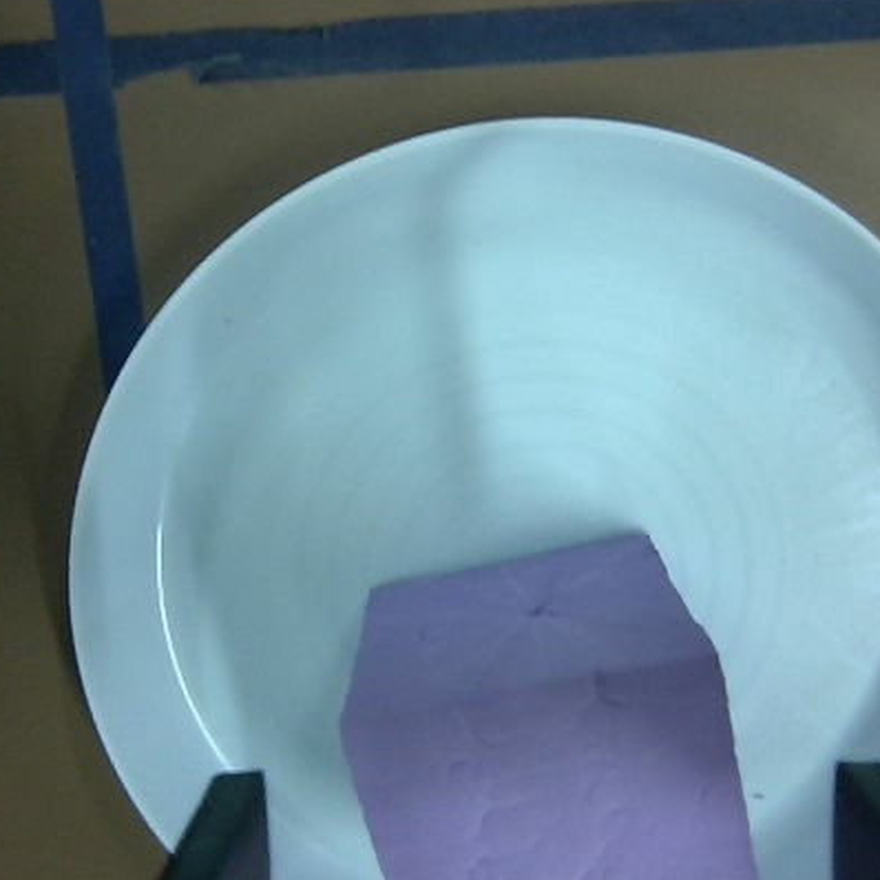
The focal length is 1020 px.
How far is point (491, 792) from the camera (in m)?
0.167
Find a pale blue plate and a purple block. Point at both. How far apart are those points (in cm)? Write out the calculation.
Pale blue plate: at (423, 407), depth ~ 21.8 cm
Purple block: at (564, 786), depth ~ 16.6 cm
Difference across the image ~ 6.8 cm
Depth difference = 21.8 - 16.6 = 5.2 cm
Straight-line distance = sqrt(difference across the image**2 + depth difference**2) = sqrt(6.8**2 + 5.2**2) = 8.6 cm
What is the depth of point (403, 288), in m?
0.211
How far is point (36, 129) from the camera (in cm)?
21.0
